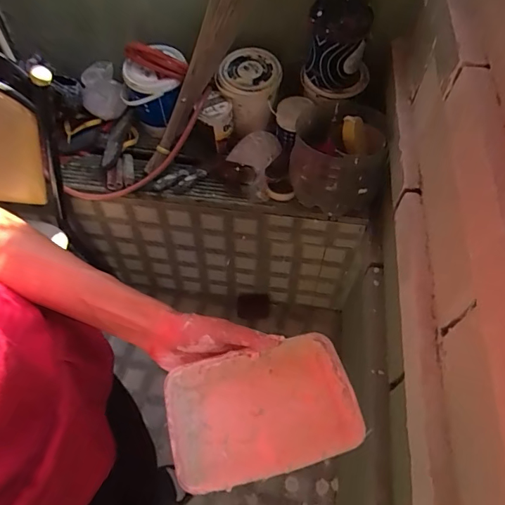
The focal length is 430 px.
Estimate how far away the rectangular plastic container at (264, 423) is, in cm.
41.4
